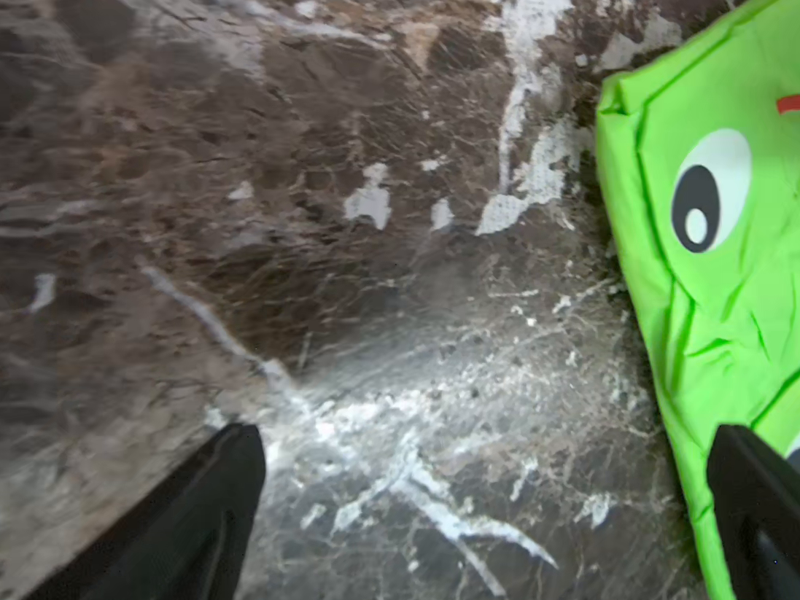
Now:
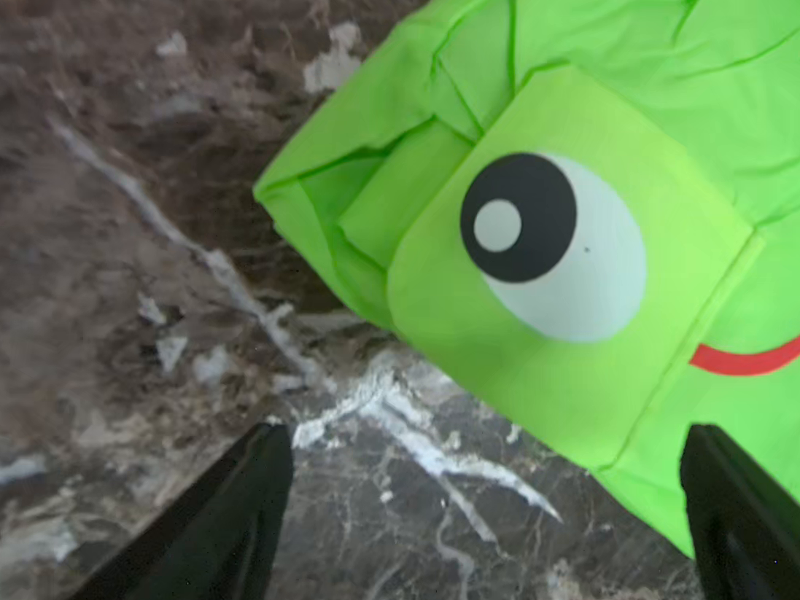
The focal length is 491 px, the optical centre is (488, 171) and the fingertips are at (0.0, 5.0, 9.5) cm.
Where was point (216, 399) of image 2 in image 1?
[270, 494]
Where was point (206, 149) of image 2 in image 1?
[266, 273]
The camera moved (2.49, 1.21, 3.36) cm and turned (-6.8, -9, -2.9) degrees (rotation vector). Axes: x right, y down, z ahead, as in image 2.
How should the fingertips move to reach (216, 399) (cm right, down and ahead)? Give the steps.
Same point in image 1: (270, 494)
Lens distortion: small
With the camera's turn undone = (270, 494) rotated by (6.8, 9, 2.9) degrees = (355, 394)
Shift in x = 355 - 216 = 139 px
Pixels from centre = 355 - 488 = -133 px
Depth = (focal length * move right - pixels from centre * move ahead) / shift = (491 * 2.49 - (-133) * 3.36) / 139 = (1222.59 - (-446.88)) / 139 = 1669.47 / 139 = 12.0 cm
Right of the camera: about -6.6 cm
Down from the camera: about 5.2 cm
Offset = (right, down, depth) - fingertips = (-6.6, 5.2, 12.0) - (0.0, 5.0, 9.5) = (-6.6, 0.2, 2.5) cm
If I closed now, would that point be between the fingertips? no
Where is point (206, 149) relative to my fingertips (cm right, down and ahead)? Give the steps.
Same point in image 1: (266, 273)
Lens distortion: small
With the camera's turn undone = (266, 273) rotated by (6.8, 9, 2.9) degrees = (353, 201)
Shift in x = 353 - 206 = 147 px
Pixels from centre = 353 - 488 = -135 px
Depth = (focal length * move right - pixels from centre * move ahead) / shift = (491 * 2.49 - (-135) * 3.36) / 147 = (1222.59 - (-453.6)) / 147 = 1676.19 / 147 = 11.4 cm
Right of the camera = (x - centre x) * depth / focal length = (206 - 488) * 11.4 / 491 = -6.5 cm
Down from the camera = (y - centre y) * depth / focal length = (149 - 171) * 11.4 / 491 = -0.5 cm
Offset = (right, down, depth) - fingertips = (-6.5, -0.5, 11.4) - (0.0, 5.0, 9.5) = (-6.5, -5.5, 1.9) cm
If I closed now, would that point be between the fingertips? no
